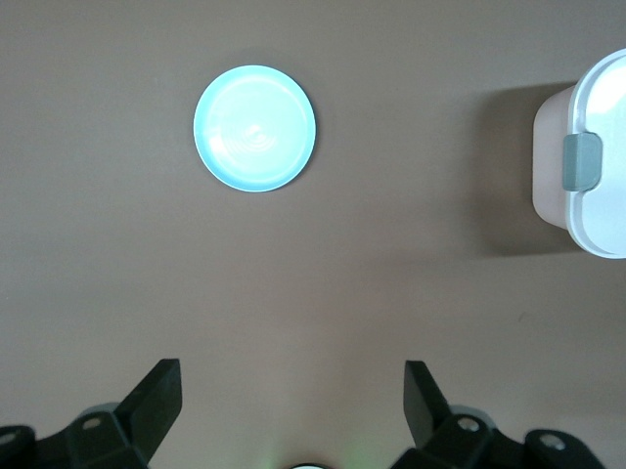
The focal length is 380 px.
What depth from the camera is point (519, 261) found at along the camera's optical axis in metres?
0.610

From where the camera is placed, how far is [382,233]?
61.0 cm

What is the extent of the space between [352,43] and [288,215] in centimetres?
27.6

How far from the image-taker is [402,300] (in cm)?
63.0

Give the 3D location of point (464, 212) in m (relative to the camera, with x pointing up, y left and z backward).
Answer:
(0.041, -0.234, -0.599)

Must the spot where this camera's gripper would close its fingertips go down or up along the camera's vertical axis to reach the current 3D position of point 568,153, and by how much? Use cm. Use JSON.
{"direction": "up", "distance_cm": 16.0}

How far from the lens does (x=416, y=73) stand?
0.563 m

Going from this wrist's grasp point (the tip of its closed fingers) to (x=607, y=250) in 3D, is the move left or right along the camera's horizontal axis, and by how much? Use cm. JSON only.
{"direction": "right", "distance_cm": 35.9}

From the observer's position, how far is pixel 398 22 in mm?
551

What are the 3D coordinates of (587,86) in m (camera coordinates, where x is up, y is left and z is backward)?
(0.169, -0.301, -0.417)

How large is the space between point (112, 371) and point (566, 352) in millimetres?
792

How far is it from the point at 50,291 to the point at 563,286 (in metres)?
0.868

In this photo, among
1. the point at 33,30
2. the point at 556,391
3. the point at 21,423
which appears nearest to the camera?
the point at 33,30

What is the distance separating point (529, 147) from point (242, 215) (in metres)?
0.460

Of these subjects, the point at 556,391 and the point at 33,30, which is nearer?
the point at 33,30

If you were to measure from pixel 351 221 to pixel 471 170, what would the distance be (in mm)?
202

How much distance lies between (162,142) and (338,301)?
383 mm

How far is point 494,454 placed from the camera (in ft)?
0.323

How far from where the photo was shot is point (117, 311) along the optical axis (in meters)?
0.654

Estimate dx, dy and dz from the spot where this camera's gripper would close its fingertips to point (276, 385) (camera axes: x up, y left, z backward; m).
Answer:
(-0.198, 0.060, -0.504)

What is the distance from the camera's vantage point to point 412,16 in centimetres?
54.9

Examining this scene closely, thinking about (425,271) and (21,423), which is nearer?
(425,271)

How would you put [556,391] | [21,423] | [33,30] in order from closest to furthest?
1. [33,30]
2. [556,391]
3. [21,423]

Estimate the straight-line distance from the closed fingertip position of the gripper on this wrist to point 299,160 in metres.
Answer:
0.456

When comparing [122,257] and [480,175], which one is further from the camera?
[122,257]

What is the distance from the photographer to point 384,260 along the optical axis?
2.030 ft

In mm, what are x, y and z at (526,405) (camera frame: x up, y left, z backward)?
(-291, -368, -656)
